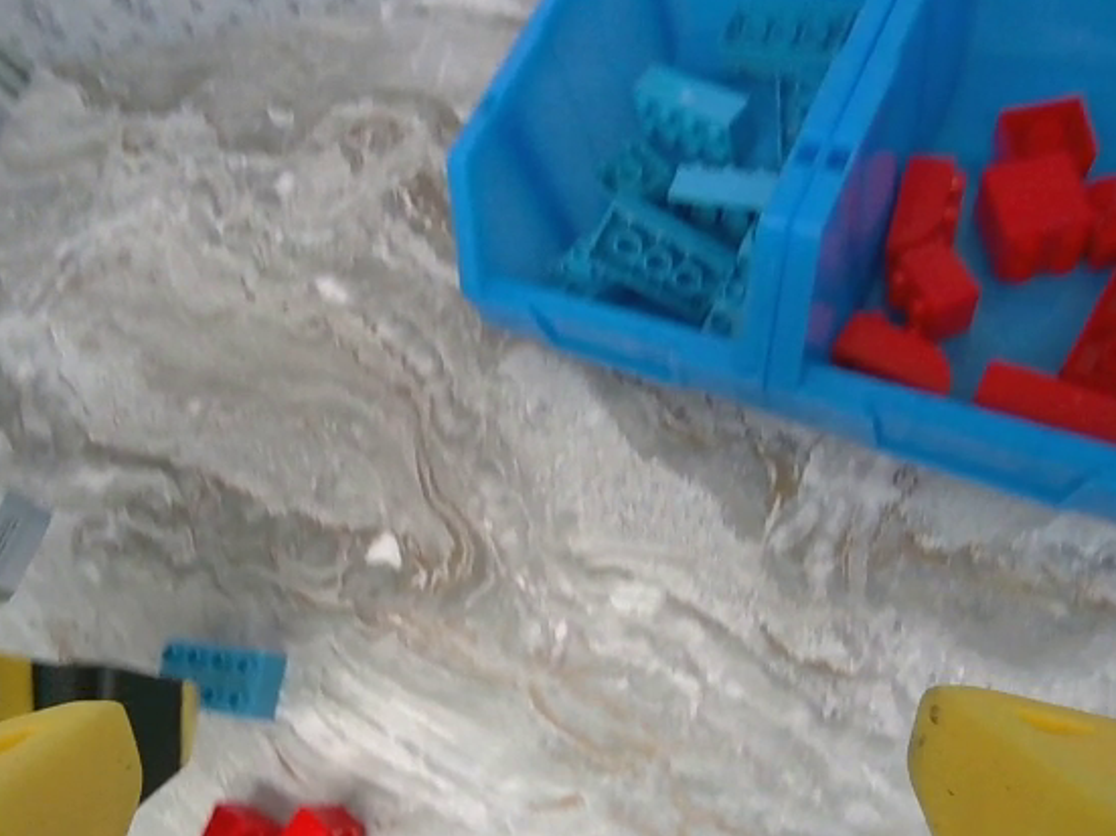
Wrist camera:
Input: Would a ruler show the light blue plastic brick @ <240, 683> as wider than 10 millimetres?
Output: Yes.
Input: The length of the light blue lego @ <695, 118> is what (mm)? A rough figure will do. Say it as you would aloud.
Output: Sixty-four millimetres.
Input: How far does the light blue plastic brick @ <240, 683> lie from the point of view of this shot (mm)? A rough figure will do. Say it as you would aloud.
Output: Three hundred eighty-six millimetres.
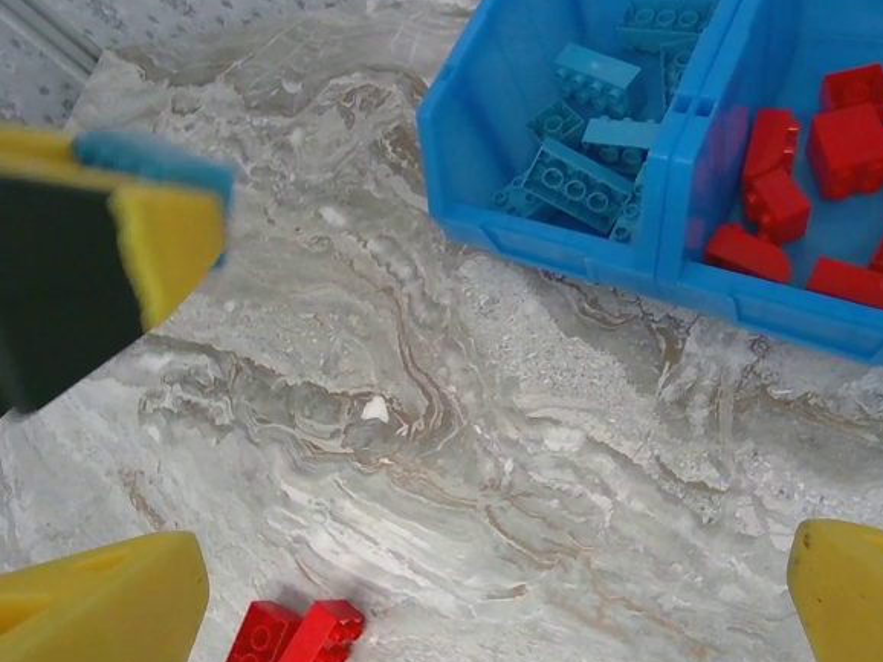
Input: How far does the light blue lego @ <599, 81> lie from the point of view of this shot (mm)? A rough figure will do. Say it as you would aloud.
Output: Four hundred eleven millimetres.
